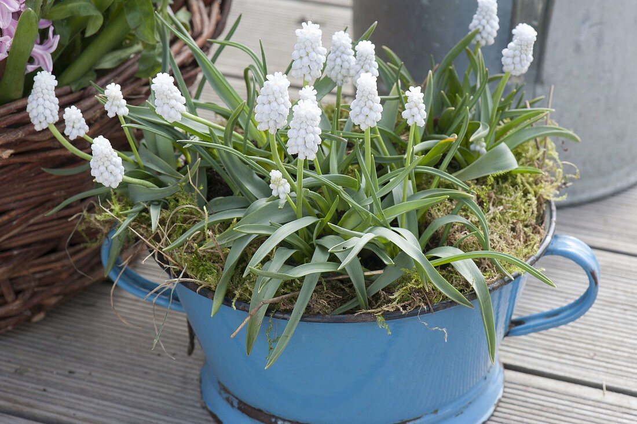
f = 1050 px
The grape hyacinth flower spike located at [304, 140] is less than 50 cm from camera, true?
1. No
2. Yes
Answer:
1
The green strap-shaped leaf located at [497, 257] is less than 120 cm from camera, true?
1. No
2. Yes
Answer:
2
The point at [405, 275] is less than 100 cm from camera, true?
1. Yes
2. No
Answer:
1
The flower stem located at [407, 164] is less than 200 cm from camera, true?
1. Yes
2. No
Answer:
1
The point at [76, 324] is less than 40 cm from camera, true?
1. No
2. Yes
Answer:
1
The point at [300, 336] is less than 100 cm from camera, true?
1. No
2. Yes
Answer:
2
